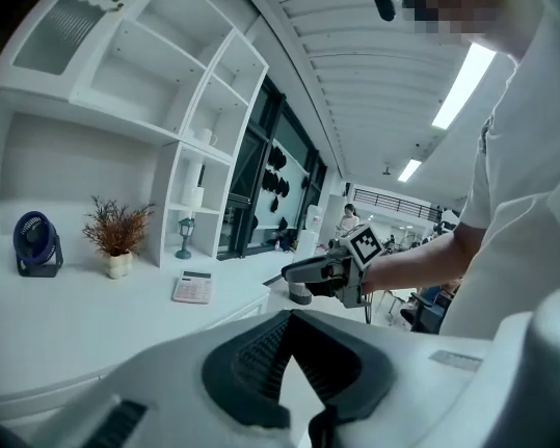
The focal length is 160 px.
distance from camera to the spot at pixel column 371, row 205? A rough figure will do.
around 458 cm
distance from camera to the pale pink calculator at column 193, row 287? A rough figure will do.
around 47 cm
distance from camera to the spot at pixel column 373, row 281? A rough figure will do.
around 27 cm
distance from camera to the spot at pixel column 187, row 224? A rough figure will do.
around 66 cm
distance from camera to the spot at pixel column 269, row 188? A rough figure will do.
around 227 cm
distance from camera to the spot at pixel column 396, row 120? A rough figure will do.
around 183 cm
